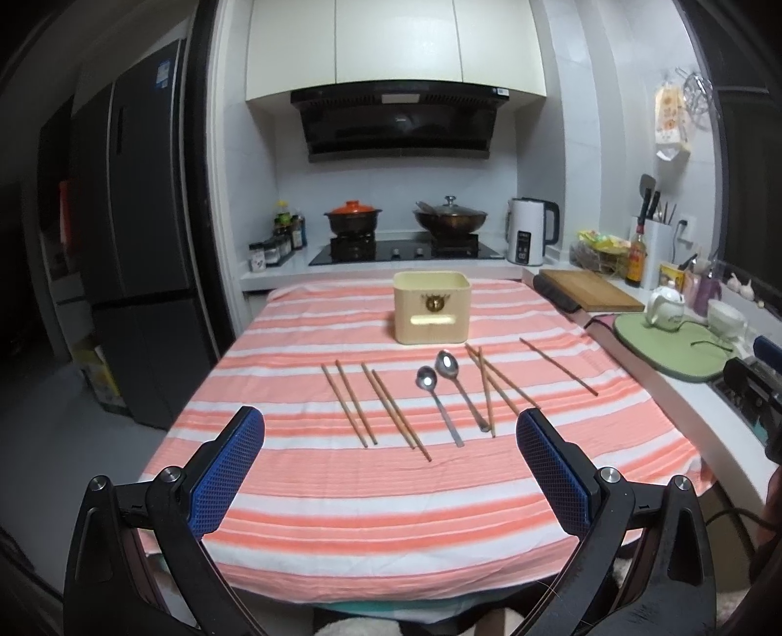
[request] is the cream utensil box thinner than 30 cm across
Return JSON.
[reply] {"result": true}
[request] Of the two, the small spoon located at 427,378 and the wooden chopstick located at 528,343, which is closest to the camera? Return JSON.
[reply] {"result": "small spoon"}
[request] distance the cream utensil box located at 430,301 and the small spoon located at 427,378
Measure in cm. Return JSON.
[reply] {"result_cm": 17.0}
